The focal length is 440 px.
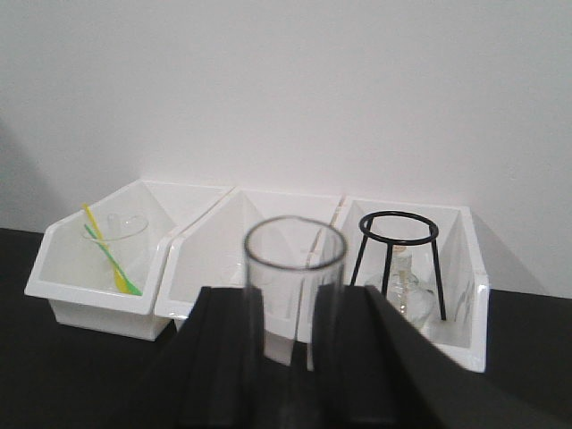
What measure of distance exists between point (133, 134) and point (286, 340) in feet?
1.986

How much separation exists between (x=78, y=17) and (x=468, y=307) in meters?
0.606

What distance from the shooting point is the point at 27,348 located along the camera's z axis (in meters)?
0.489

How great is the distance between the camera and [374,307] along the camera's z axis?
0.103m

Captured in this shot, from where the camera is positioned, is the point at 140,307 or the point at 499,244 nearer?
the point at 140,307

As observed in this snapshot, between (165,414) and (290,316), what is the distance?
0.136ft

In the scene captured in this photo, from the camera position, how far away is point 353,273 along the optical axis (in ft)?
1.767

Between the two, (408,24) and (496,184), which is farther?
(496,184)

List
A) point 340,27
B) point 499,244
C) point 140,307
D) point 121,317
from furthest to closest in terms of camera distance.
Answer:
point 499,244, point 340,27, point 121,317, point 140,307

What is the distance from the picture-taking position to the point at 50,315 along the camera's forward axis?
54.5 centimetres

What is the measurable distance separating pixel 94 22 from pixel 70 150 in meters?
0.200

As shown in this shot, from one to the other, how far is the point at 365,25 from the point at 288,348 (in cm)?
48.6

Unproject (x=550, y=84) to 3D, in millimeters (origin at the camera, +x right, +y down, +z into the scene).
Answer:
(292, -128, 492)

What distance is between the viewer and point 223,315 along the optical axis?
0.102m

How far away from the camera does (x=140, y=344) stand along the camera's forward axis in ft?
1.605

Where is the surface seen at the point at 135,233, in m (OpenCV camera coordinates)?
(-0.176, 0.039, 0.521)

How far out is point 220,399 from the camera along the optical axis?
0.075 meters

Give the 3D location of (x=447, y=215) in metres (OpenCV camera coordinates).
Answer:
(0.205, 0.019, 0.562)

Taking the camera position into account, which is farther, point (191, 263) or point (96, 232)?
point (96, 232)

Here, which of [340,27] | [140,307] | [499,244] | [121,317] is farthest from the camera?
[499,244]

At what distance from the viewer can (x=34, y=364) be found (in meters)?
0.464

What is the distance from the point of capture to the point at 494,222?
0.561m

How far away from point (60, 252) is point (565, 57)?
60.1 centimetres
